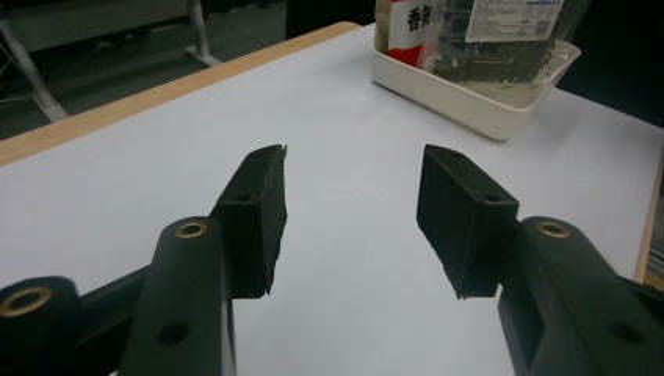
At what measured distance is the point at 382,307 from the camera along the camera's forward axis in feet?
0.843

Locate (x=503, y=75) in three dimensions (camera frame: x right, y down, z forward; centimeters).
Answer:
(21.9, -14.4, 43.2)

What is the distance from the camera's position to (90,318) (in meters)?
0.063

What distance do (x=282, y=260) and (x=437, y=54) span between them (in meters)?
0.322

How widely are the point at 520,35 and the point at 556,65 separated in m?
0.068

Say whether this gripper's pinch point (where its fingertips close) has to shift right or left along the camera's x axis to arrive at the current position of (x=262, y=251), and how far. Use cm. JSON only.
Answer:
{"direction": "left", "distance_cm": 2.2}

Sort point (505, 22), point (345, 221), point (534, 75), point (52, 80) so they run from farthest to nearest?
point (52, 80), point (534, 75), point (505, 22), point (345, 221)

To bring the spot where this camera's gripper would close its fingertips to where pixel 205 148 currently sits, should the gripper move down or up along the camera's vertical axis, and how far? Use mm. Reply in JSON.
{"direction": "up", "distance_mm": 39}

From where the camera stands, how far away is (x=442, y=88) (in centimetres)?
42.6

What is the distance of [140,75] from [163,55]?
0.799 ft

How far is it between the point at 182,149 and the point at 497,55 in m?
0.387

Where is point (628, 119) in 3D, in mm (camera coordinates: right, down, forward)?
(436, -101, 495)

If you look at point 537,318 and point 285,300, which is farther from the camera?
point 285,300

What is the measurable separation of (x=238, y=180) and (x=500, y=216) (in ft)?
0.213

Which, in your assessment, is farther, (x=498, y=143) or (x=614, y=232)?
(x=498, y=143)

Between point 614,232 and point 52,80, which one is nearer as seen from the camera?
point 614,232

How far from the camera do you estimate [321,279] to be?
0.875 feet

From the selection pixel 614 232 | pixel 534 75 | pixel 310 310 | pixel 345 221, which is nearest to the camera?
pixel 310 310

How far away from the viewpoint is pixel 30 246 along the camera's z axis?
266mm

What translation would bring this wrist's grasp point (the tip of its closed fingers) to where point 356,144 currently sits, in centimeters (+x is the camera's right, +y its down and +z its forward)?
(2.3, -4.6, 28.7)

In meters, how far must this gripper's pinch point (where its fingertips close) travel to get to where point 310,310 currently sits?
0.172

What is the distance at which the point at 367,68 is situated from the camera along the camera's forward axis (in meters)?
0.542

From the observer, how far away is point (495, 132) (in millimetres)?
415

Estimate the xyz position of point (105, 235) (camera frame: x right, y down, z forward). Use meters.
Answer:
(-0.187, 0.039, 0.279)

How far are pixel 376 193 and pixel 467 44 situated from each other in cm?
22.7

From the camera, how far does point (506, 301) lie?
0.076 m

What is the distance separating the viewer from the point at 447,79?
0.438m
